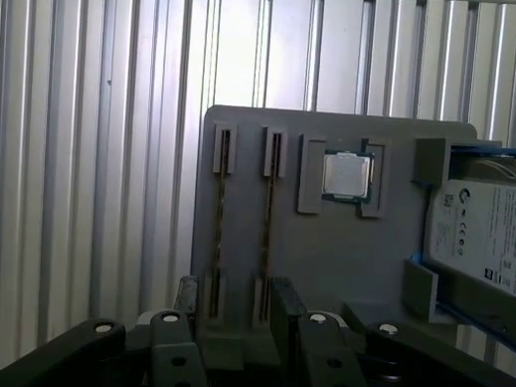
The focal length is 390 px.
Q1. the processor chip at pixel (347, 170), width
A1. 3.3 centimeters

